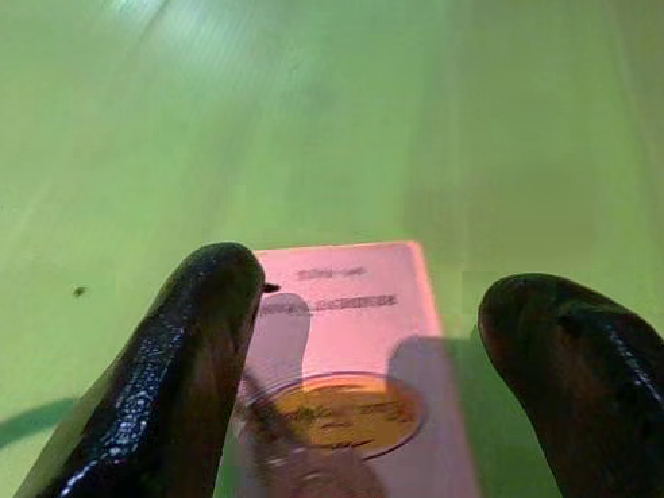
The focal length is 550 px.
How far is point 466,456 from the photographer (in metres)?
0.107

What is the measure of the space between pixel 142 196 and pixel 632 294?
0.134 metres

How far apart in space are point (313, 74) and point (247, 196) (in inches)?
2.30

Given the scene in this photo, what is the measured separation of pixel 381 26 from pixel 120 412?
0.182 metres

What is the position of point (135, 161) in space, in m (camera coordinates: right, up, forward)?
(-0.059, 0.026, 0.165)

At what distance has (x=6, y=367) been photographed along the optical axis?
0.413ft

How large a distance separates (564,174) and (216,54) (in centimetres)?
12.5

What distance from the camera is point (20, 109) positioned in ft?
0.588

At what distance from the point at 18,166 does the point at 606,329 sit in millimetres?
163

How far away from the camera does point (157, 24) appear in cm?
20.7

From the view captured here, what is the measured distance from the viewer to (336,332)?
12.6cm

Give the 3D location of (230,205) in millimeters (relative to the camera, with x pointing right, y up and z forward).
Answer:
(-29, 12, 154)

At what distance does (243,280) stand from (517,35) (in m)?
0.162

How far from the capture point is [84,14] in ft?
0.697

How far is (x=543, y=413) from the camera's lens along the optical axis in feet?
0.283

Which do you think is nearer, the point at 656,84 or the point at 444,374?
the point at 444,374

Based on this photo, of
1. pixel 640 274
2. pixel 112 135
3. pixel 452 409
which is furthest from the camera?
pixel 112 135

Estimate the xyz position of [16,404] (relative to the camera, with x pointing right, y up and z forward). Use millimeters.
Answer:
(-69, -34, 121)

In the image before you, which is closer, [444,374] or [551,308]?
[551,308]

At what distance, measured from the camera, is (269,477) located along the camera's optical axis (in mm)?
105

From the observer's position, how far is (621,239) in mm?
149

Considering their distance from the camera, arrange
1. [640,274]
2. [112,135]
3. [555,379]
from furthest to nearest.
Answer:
[112,135] → [640,274] → [555,379]

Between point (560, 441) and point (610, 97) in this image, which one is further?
point (610, 97)
